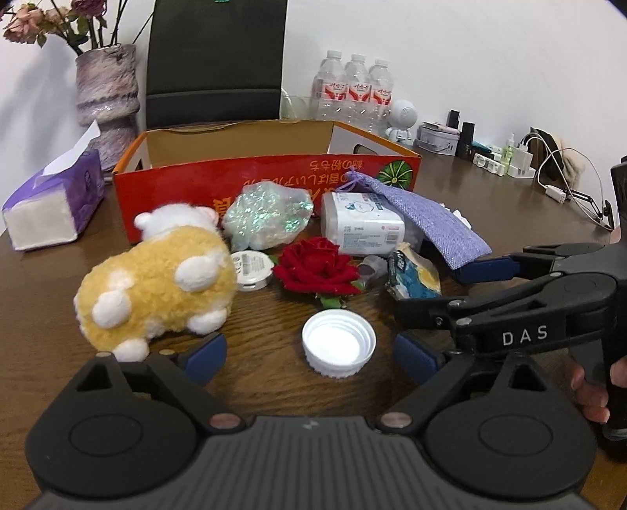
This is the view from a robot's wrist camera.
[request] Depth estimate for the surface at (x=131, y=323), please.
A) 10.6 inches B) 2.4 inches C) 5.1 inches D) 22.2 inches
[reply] C
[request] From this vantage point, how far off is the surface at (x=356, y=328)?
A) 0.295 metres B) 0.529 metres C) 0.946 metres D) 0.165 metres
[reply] D
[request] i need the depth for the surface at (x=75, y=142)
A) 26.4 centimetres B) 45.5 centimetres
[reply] B
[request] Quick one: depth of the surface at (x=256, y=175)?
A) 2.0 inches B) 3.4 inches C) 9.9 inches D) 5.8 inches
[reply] C
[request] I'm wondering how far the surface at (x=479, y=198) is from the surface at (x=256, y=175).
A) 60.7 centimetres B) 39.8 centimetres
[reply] B
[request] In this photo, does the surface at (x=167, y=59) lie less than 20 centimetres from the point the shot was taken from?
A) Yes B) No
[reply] B
